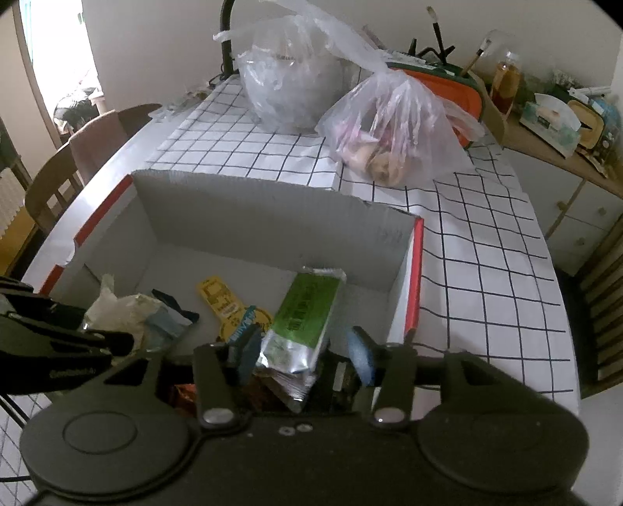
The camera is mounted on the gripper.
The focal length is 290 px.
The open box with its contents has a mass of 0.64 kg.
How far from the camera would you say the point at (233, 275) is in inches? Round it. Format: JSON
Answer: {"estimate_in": 12}
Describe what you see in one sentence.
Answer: A dark gripper reaches into an open box holding several packaged items, on a table with a checked white cloth, with filled plastic bags behind it.
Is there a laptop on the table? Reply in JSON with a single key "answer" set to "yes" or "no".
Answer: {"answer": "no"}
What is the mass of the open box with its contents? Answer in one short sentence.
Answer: The open box with its contents has a mass of 0.64 kg.
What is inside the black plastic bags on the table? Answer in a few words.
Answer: The bags are whitish and translucent, not black.
